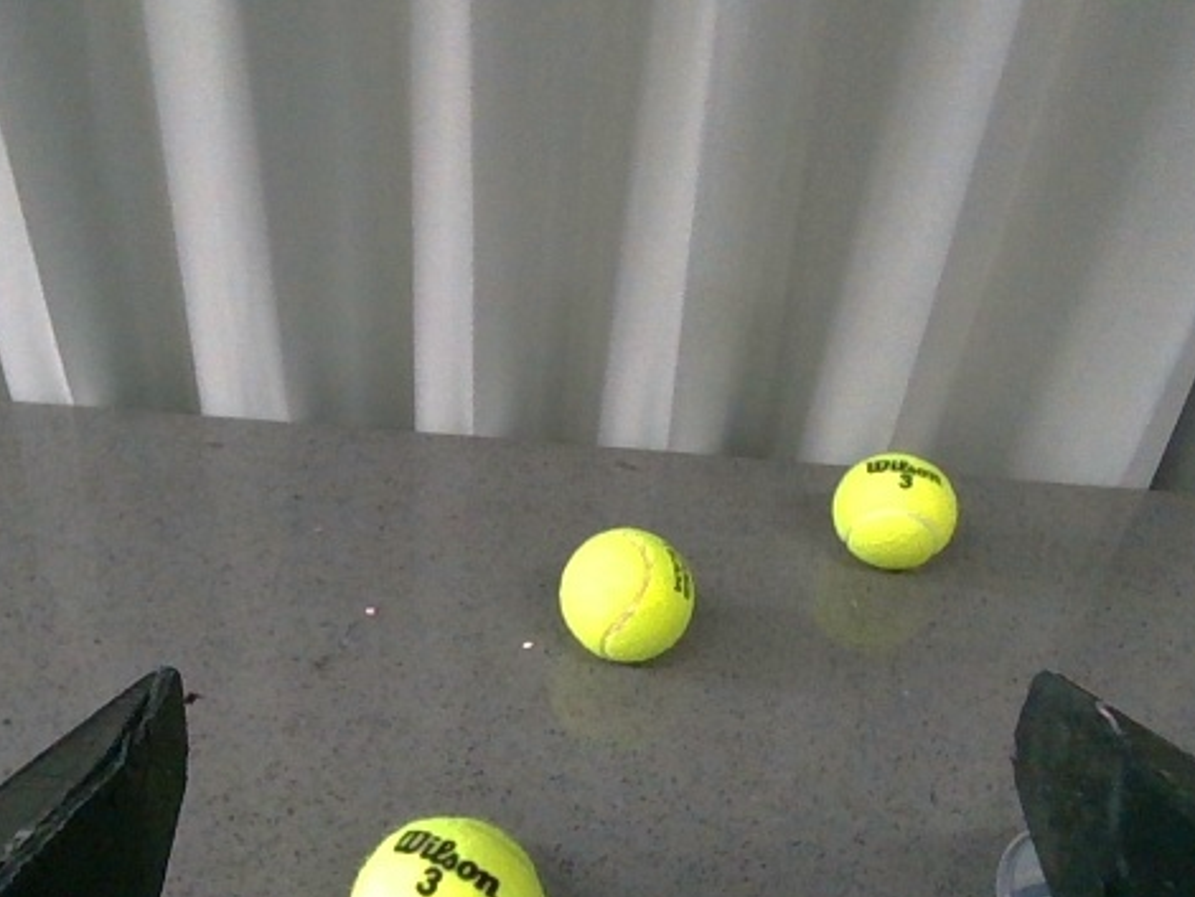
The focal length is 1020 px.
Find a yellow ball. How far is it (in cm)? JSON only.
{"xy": [893, 499], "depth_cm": 58.0}
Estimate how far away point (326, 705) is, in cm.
48.4
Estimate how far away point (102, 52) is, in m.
0.620
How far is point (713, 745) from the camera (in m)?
0.473
